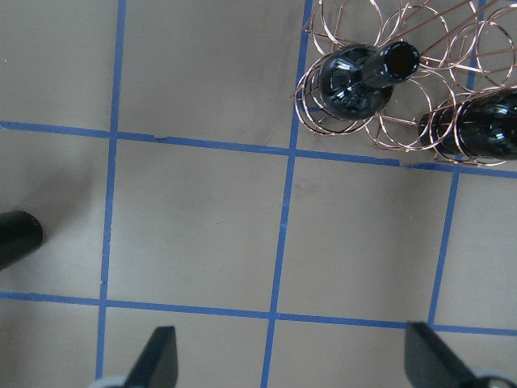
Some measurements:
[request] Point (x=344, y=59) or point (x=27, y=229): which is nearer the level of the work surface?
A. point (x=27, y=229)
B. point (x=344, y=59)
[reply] A
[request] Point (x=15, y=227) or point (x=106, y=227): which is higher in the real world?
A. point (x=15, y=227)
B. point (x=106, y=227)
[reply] A
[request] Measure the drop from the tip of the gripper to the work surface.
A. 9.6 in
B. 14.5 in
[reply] B
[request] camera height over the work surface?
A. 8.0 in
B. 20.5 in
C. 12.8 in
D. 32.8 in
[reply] B
